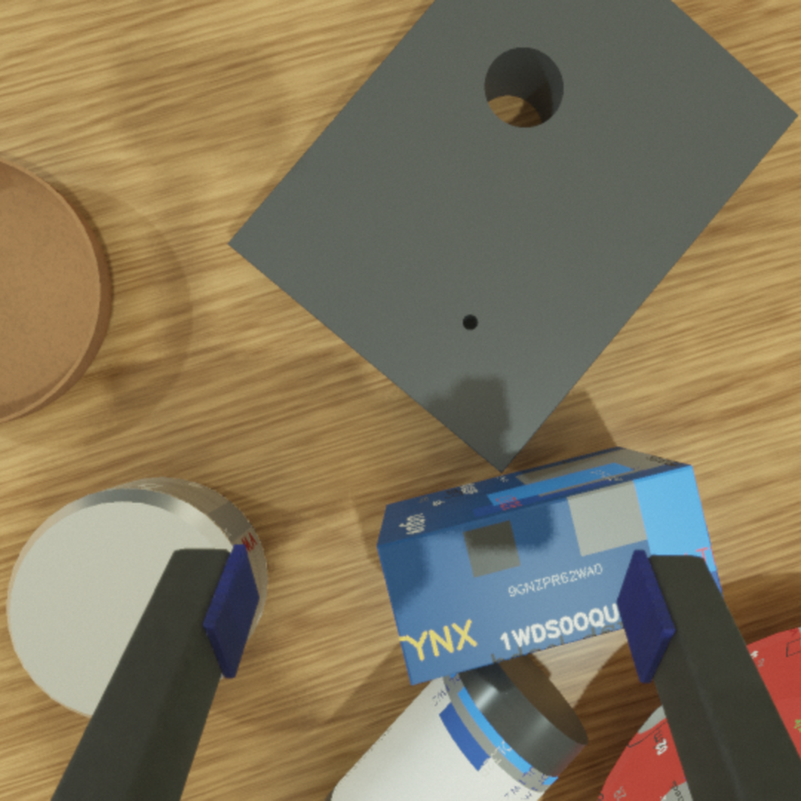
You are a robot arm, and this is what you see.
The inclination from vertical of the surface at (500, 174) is 90 degrees.
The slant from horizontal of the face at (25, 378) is 0 degrees.
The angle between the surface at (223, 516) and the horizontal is 90 degrees.
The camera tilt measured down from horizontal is 88 degrees.
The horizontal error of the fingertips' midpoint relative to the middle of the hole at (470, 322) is 7 centimetres.
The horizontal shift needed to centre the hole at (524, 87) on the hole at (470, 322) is 9 centimetres.
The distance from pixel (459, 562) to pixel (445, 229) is 12 centimetres.
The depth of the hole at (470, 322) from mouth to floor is 1 centimetre.
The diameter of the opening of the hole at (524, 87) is 3 centimetres.
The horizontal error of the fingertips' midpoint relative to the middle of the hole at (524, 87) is 15 centimetres.
